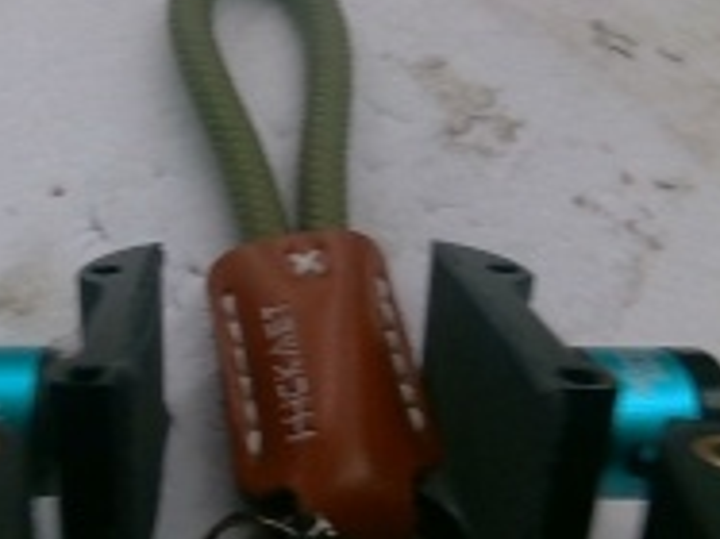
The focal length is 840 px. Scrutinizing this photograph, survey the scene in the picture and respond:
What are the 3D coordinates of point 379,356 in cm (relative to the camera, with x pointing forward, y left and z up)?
(9.2, -0.2, -0.9)

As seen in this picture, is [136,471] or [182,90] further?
[182,90]

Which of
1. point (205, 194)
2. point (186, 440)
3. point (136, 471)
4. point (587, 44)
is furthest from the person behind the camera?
point (587, 44)

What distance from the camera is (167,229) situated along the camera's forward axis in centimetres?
12.2

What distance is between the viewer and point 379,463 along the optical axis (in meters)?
0.087

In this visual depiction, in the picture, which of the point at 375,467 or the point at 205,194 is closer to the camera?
the point at 375,467

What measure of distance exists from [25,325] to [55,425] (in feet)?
0.149

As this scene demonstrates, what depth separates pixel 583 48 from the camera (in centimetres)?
15.2

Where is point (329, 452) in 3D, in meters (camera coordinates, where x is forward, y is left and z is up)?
(0.094, 0.004, -0.021)

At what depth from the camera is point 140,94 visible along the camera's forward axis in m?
0.136

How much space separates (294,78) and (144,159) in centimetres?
3.0

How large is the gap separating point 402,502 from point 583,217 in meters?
0.062

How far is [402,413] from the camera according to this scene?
0.090m

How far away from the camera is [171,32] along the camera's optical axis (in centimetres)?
14.0

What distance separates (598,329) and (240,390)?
0.172 ft

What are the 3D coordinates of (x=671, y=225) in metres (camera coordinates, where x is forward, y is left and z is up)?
(0.133, -0.045, 0.006)

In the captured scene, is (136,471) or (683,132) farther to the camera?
(683,132)

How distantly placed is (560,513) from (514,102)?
0.084 m

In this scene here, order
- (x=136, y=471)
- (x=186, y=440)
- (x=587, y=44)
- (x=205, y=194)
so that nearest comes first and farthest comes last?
(x=136, y=471), (x=186, y=440), (x=205, y=194), (x=587, y=44)

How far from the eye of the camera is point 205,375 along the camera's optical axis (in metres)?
0.110

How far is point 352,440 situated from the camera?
0.312 ft

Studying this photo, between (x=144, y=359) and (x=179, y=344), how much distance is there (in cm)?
3.4

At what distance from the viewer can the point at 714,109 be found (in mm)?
147
